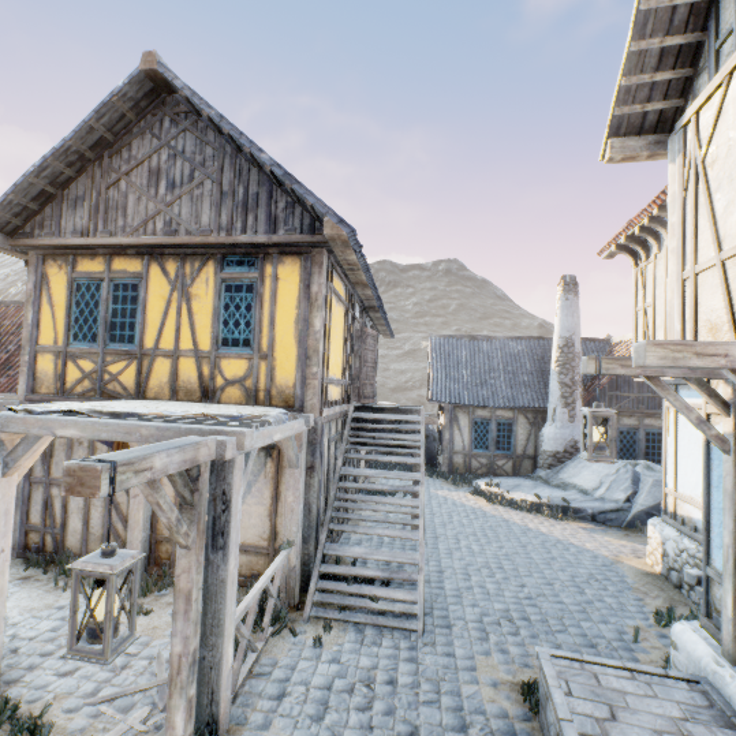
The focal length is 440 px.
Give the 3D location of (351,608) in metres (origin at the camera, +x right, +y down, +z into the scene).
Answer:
(-0.29, 3.83, 7.00)

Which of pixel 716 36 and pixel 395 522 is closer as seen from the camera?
pixel 716 36

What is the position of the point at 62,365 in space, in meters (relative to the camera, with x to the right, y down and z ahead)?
(-5.81, -0.06, 7.91)

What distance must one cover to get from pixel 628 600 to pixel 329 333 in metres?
7.11

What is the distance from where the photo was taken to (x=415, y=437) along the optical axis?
32.1 feet

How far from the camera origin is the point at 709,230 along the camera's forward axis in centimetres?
501

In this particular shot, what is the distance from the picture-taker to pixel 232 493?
4273 mm

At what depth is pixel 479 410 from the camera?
18124 millimetres

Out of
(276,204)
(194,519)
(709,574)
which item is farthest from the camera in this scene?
(276,204)

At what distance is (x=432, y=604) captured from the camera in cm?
735

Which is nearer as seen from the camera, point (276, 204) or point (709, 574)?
point (709, 574)

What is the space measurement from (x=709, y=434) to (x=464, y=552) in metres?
6.31

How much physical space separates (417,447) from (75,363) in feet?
24.3

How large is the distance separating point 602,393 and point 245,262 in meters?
14.6

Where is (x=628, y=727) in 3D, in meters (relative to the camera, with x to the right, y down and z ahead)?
(2.20, 3.05, 3.90)

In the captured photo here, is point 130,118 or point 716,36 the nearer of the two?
point 716,36

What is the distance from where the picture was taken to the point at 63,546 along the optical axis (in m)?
7.80

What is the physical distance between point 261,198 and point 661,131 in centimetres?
599

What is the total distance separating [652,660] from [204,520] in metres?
6.39

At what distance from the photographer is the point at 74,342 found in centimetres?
794

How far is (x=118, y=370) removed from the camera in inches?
308

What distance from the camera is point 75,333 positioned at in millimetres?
7949

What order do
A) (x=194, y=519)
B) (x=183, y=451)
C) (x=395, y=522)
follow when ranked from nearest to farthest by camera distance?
1. (x=183, y=451)
2. (x=194, y=519)
3. (x=395, y=522)
